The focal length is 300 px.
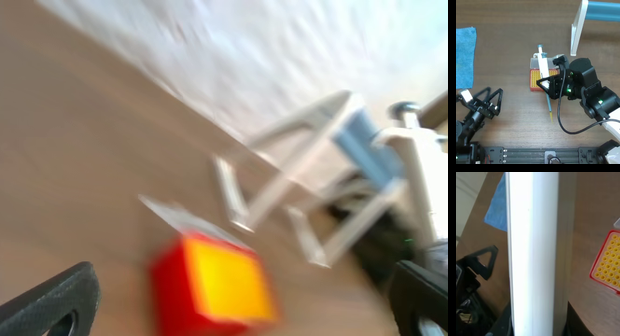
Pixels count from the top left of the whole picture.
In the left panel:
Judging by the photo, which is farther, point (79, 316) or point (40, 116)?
point (40, 116)

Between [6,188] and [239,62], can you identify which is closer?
[6,188]

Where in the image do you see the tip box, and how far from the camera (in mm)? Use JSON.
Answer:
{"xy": [215, 289], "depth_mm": 278}

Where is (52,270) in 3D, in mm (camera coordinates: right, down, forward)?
(-134, 80, 240)

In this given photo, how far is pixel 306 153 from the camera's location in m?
0.469

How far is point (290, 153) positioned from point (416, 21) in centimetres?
46.3

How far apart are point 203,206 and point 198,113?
11.96 inches

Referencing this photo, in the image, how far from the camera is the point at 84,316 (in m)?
0.094

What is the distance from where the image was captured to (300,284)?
566mm

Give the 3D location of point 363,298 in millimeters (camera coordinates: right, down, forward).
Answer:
(391, 365, 826)

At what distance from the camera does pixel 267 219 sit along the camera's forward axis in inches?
25.10

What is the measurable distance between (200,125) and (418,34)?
610 mm

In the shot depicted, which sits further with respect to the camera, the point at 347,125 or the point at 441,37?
the point at 441,37

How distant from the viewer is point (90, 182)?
0.328m

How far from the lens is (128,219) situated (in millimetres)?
336

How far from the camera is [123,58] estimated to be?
581 millimetres

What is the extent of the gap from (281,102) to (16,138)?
616 mm

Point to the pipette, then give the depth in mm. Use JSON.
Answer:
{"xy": [434, 191], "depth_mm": 246}

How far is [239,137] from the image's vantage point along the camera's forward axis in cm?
82.2
